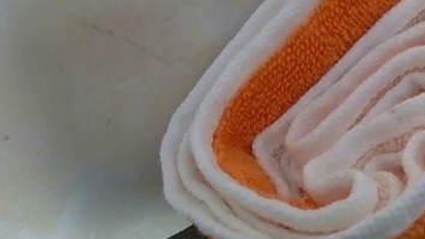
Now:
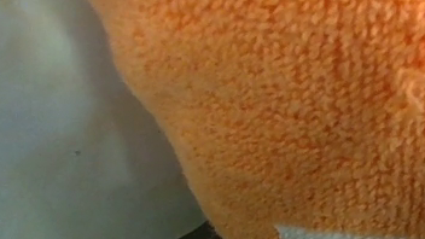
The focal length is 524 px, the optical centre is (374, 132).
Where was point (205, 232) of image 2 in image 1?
on the gripper
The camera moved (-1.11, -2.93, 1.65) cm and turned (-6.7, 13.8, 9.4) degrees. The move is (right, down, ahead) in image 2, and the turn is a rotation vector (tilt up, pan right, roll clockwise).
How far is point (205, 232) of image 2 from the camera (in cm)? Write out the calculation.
Match in image 1: it moves with the camera, so can't triangulate
Estimated depth ~ 10.8 cm
